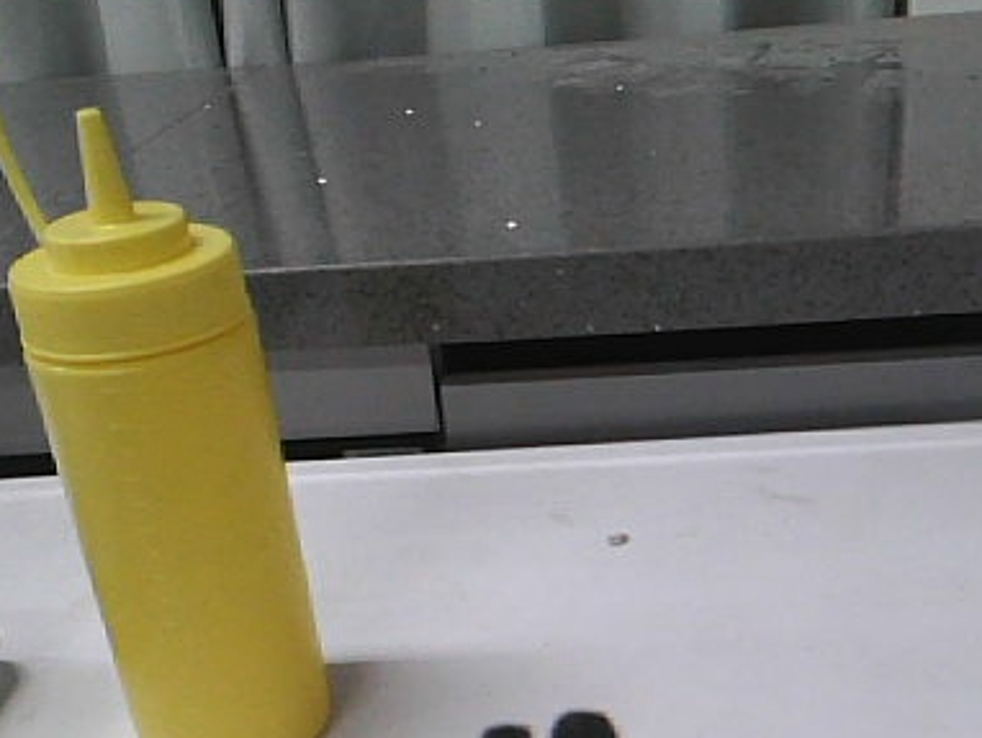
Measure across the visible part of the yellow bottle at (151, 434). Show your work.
Actual size ≈ 5.8 cm
Endpoints: (57, 457), (270, 406)
Size in the image = sqrt((270 - 57)^2 + (457 - 406)^2) = 219 px
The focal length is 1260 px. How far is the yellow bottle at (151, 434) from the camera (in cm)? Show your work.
Depth = focal length * actual size / size in the image = 1260 * 5.8 / 219 = 33.4 cm
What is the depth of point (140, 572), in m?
0.358
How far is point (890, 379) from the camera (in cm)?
59.1
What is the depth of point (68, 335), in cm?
32.8
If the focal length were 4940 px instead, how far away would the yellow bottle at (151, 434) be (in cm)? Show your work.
Depth = focal length * actual size / size in the image = 4940 * 5.8 / 219 = 130.8 cm
